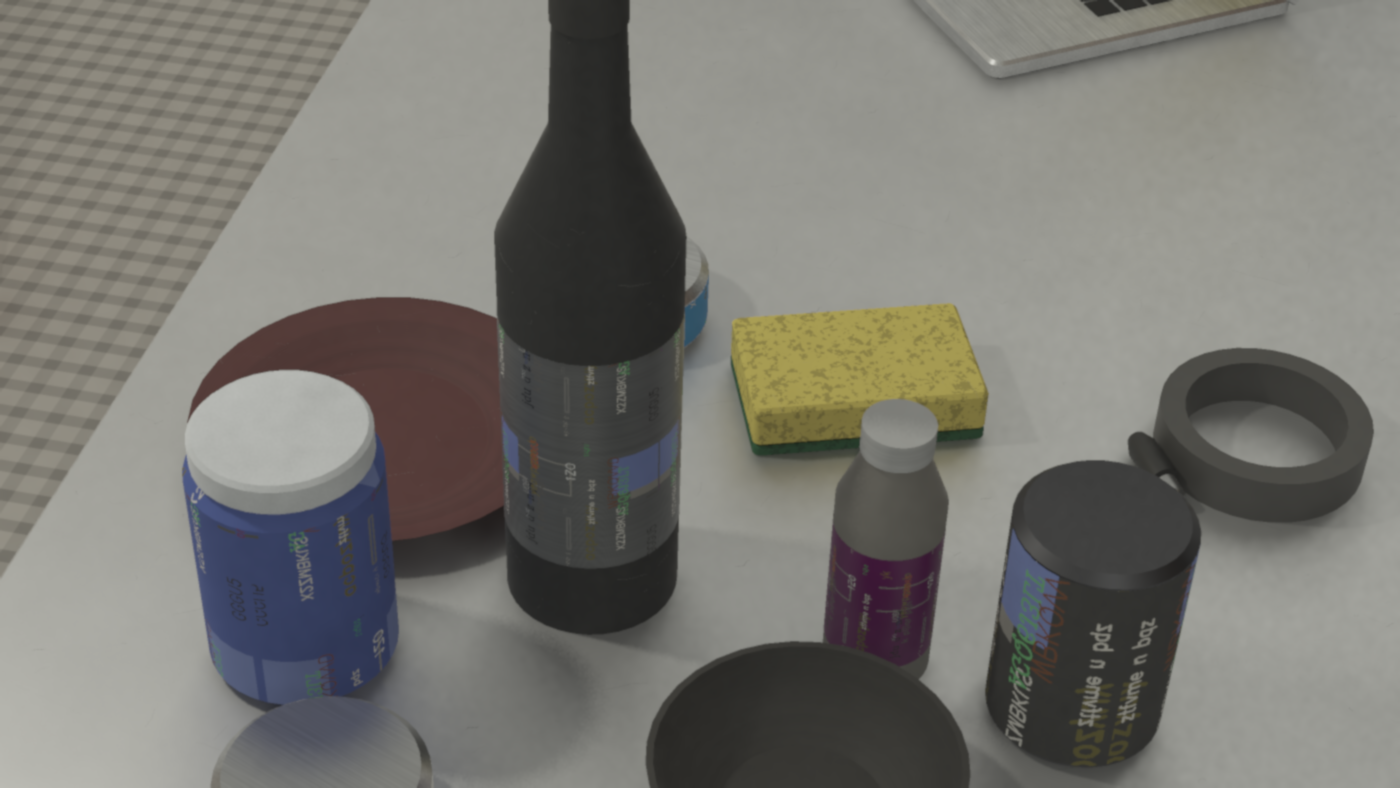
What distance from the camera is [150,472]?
1073mm

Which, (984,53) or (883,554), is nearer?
(883,554)

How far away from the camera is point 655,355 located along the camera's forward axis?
91.5cm

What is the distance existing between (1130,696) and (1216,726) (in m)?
0.068

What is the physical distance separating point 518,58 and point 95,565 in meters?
0.461

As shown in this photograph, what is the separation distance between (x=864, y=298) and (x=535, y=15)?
1.087 ft

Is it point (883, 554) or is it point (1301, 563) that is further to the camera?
point (1301, 563)

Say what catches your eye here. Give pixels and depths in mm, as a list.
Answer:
- sponge (850, 370): 1099 mm
- jar (291, 536): 897 mm

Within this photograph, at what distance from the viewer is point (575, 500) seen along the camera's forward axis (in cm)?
95.0

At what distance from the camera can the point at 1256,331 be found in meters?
1.177

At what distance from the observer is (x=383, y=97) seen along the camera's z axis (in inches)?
52.12

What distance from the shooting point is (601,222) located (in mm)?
874

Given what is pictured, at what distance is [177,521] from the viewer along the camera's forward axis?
1048 mm

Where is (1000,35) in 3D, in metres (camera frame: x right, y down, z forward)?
(0.178, -0.213, 1.371)

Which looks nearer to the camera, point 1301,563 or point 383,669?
point 383,669

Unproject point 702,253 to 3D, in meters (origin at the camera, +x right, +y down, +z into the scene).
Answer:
(0.001, -0.071, 1.161)

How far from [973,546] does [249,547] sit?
335 mm

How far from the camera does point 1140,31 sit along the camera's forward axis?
1380 mm
